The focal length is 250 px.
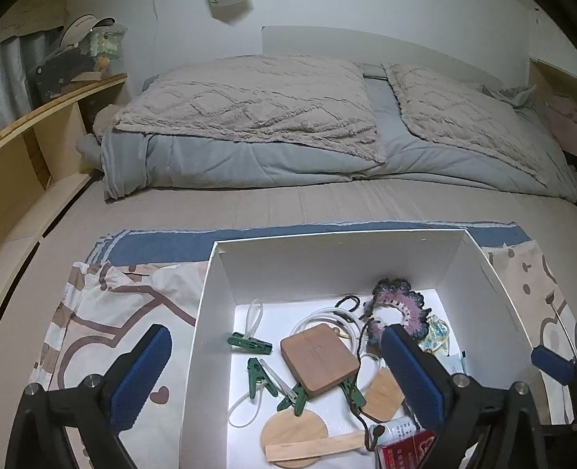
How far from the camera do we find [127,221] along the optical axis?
0.47 metres

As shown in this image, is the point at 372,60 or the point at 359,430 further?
the point at 372,60

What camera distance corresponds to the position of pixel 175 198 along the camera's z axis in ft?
1.77

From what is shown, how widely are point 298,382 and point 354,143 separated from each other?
0.54m

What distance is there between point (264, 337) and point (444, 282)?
10.42 inches

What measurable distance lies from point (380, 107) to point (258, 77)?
1.264 feet

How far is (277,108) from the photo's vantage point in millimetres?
571

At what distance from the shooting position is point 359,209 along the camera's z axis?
1.692ft

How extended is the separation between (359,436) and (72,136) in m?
0.99

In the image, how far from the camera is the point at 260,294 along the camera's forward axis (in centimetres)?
31.3

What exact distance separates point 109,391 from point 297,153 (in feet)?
1.89

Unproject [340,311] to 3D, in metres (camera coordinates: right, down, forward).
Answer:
(0.068, 0.098, 0.308)

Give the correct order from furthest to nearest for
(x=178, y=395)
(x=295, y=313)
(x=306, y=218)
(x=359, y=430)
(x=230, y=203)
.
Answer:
(x=230, y=203) > (x=306, y=218) > (x=295, y=313) > (x=178, y=395) > (x=359, y=430)

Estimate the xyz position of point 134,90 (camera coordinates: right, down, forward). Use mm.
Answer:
(-623, -616, 778)

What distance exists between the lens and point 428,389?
63mm

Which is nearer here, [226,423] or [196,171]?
[226,423]

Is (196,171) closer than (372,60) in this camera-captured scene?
Yes

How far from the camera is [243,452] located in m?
0.18

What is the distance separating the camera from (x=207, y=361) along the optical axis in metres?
0.19

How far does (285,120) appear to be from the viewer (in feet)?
1.87

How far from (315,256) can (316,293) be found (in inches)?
2.74

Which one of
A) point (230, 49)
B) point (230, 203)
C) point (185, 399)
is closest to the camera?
point (185, 399)

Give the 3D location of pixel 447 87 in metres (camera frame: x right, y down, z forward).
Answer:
(0.541, -0.507, 0.621)
